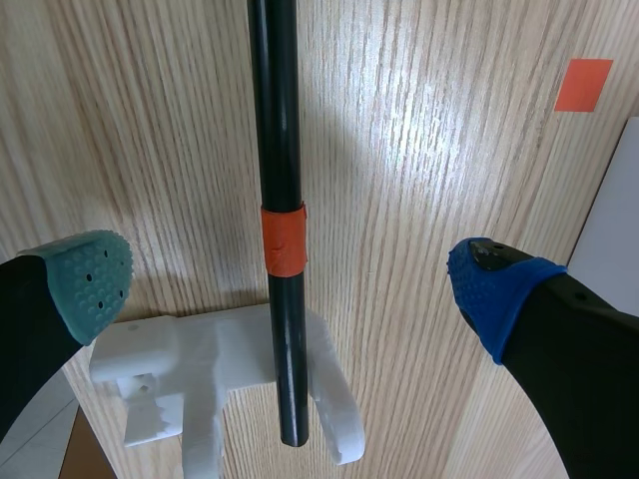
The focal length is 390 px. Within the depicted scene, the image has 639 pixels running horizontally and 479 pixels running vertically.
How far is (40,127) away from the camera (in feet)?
0.347

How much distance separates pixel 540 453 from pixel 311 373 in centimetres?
29.2

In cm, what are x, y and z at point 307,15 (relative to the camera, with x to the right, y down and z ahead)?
(-0.5, -6.2, 10.9)

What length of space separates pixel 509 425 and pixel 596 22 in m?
0.260

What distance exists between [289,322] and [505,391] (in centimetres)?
19.7

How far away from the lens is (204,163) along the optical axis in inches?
4.82

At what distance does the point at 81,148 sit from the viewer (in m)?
0.111

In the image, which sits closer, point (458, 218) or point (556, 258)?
point (458, 218)

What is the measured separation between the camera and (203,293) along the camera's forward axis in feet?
0.486

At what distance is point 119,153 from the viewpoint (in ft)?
0.375

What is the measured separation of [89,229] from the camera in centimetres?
12.4

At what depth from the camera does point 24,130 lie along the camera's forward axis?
0.105 meters

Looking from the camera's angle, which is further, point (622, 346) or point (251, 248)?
point (251, 248)

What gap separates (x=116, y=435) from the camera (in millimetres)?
173

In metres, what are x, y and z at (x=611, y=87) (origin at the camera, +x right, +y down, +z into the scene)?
(0.110, -0.058, 0.148)

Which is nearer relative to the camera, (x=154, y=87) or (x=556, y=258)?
(x=154, y=87)

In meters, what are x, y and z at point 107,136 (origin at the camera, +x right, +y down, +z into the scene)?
(-0.063, -0.029, 0.111)

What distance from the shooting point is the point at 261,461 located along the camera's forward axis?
219mm

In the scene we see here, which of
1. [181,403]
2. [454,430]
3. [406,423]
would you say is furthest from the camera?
[454,430]

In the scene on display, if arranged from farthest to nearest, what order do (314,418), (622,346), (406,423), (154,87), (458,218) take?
(406,423), (314,418), (458,218), (154,87), (622,346)

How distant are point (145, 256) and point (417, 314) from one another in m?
0.124

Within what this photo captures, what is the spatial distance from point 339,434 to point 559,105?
14.3cm

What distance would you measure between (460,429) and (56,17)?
0.297 metres
